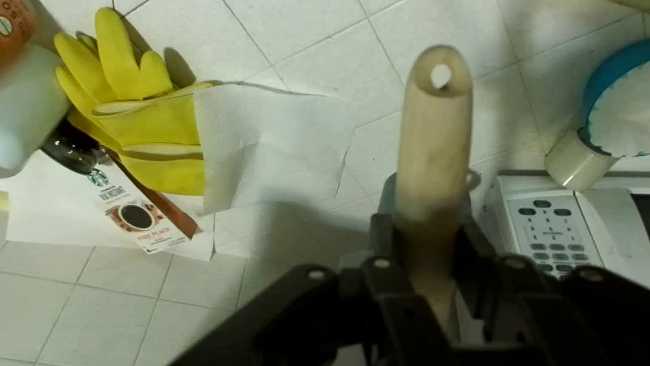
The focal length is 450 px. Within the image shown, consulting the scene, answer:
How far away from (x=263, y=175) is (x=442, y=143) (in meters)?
0.435

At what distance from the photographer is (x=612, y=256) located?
44.7 centimetres

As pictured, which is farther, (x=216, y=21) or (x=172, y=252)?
(x=172, y=252)

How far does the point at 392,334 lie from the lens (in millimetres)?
89

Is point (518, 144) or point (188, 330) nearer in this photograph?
point (518, 144)

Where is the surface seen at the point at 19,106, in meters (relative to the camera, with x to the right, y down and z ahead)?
(-0.271, -0.068, 0.411)

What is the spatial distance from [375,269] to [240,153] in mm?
420

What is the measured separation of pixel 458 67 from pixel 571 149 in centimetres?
39.9

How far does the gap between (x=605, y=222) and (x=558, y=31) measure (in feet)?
0.697

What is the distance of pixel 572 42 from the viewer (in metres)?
0.421

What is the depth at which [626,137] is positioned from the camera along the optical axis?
0.439 m

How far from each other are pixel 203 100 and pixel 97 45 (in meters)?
0.117

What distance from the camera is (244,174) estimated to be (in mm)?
556

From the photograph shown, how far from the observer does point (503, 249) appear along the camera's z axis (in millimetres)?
502

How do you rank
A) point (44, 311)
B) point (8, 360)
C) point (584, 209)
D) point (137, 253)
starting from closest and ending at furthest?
point (584, 209) < point (8, 360) < point (44, 311) < point (137, 253)

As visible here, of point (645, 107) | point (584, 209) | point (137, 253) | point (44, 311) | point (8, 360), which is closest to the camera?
point (645, 107)

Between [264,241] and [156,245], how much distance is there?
0.502 feet

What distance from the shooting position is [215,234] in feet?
2.198

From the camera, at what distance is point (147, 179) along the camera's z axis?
1.780 feet

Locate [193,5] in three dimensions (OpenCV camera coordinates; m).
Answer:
(-0.121, -0.163, 0.425)

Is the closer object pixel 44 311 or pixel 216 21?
pixel 216 21

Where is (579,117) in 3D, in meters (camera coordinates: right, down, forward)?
(0.275, -0.071, 0.481)

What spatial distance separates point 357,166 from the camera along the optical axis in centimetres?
55.3
